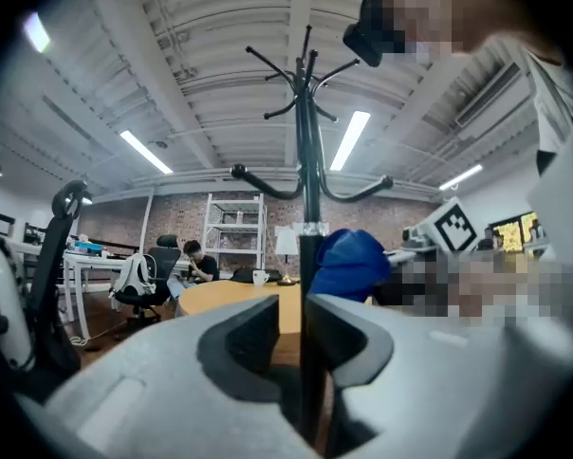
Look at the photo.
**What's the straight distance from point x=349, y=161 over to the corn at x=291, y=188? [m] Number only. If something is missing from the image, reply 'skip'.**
skip

**is there a shelf rack here
(Y/N)**
Y

